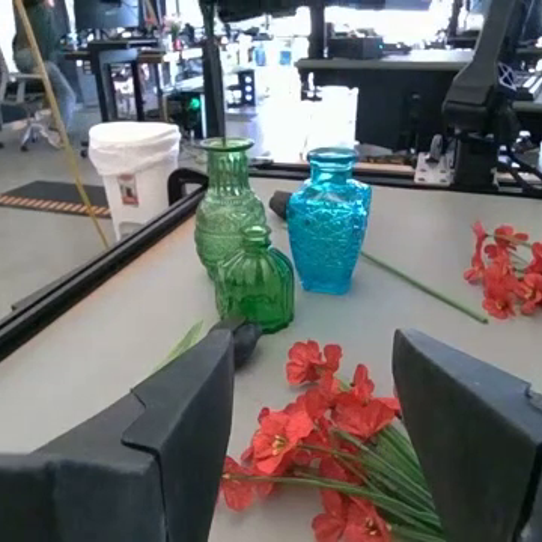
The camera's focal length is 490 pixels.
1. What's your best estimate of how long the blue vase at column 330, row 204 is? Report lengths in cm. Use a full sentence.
In real life, the blue vase at column 330, row 204 is about 13 cm long.
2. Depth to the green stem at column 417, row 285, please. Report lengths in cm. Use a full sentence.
From the lens, the green stem at column 417, row 285 is about 47 cm away.
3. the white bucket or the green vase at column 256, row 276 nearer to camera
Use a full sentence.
Comparing how far the white bucket and the green vase at column 256, row 276 are from the camera, the nearer is the green vase.
